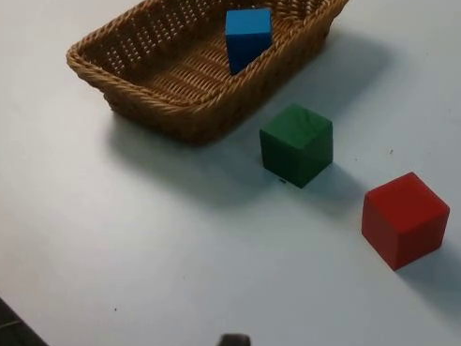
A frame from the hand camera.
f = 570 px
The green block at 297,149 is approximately 7.3 cm in width.
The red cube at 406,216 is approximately 7.2 cm in width.
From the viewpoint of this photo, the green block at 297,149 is 50.4 cm away.
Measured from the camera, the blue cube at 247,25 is 61.3 cm away.
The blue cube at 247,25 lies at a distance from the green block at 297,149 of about 18.8 cm.
